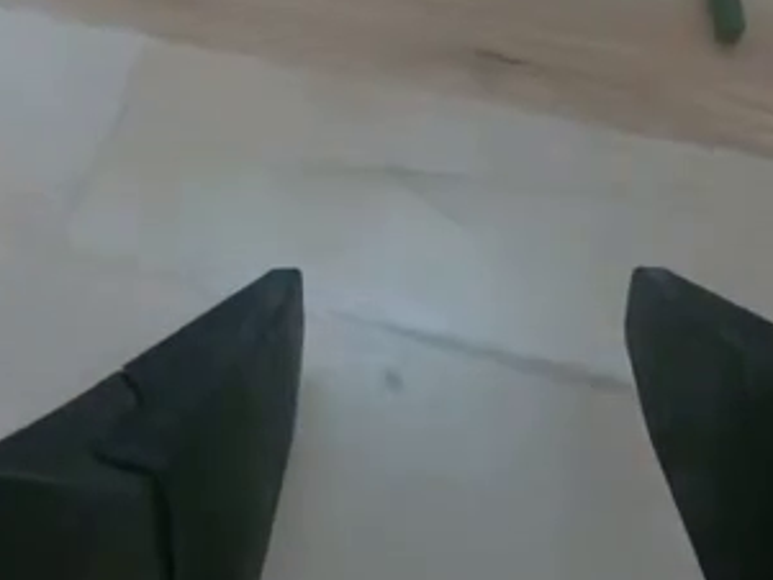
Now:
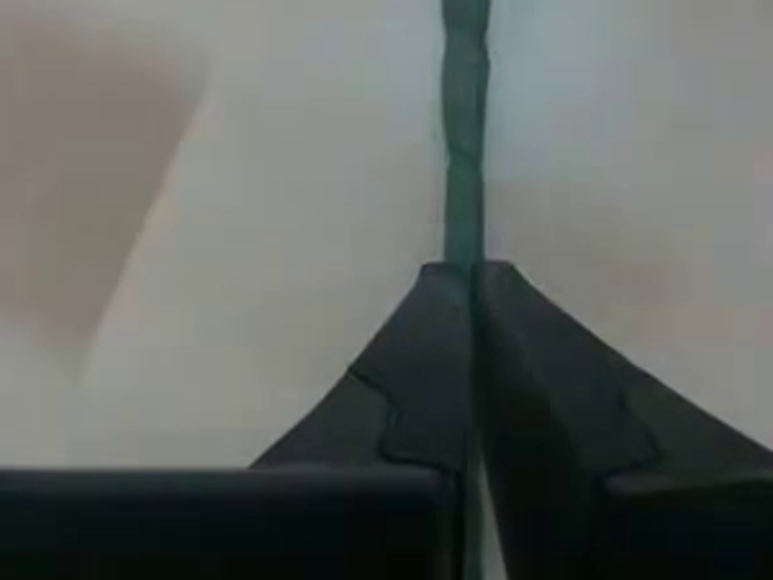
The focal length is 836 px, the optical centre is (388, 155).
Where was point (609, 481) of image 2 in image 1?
on the gripper
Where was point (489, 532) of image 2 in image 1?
on the gripper
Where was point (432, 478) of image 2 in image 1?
on the gripper
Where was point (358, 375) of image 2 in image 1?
on the gripper
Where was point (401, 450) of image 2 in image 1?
on the gripper
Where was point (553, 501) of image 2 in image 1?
on the gripper
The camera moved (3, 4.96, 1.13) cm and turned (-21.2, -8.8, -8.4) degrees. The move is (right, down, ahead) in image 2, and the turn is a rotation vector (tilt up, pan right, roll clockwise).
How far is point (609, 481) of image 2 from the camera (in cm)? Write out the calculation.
Same point in image 1: it moves with the camera, so can't triangulate
Estimated depth ≈ 5.8 cm
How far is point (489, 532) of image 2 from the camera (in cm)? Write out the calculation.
Same point in image 1: it moves with the camera, so can't triangulate
Estimated depth ≈ 10.0 cm
